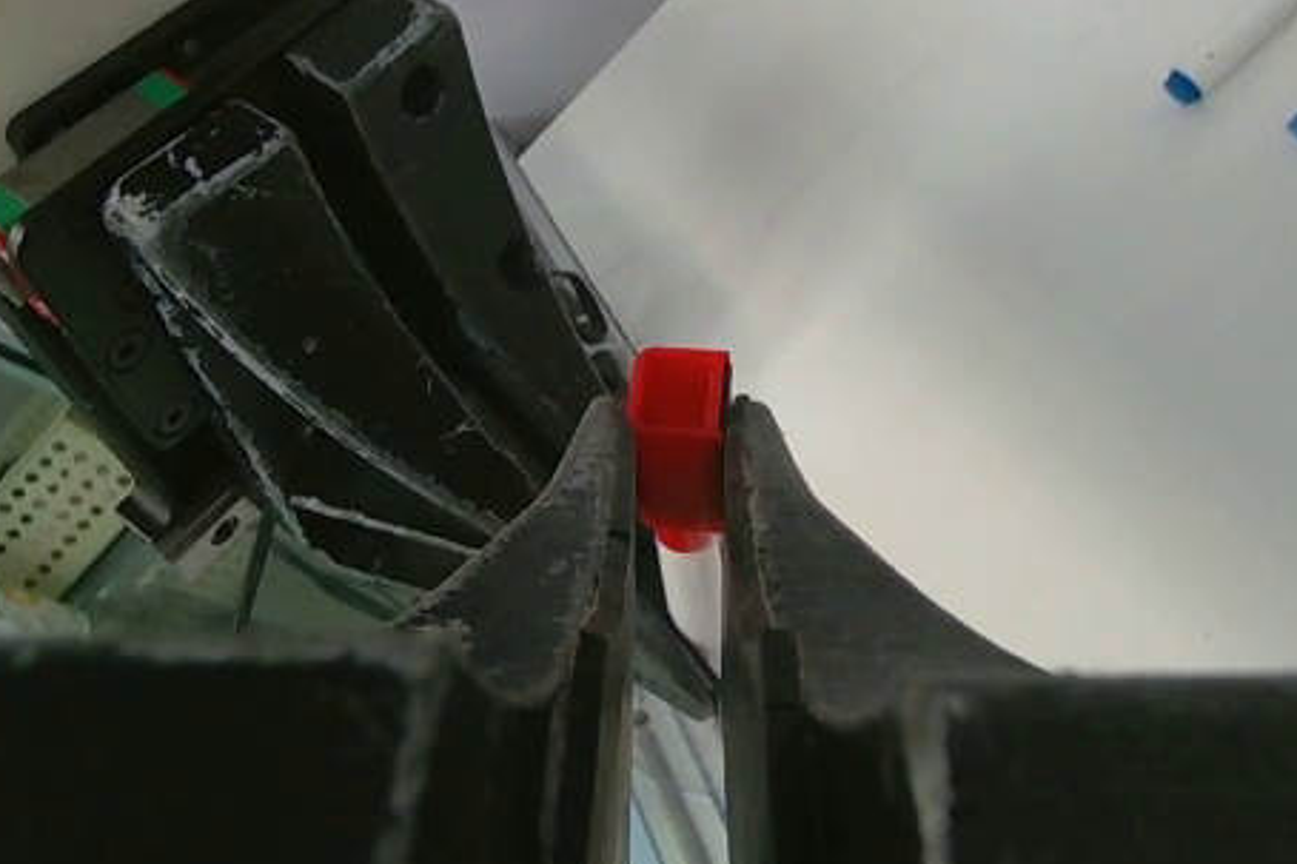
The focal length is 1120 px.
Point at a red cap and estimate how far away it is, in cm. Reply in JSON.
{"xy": [674, 403], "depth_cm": 13.6}
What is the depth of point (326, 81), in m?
0.139
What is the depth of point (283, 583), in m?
0.591
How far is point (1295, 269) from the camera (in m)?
0.348
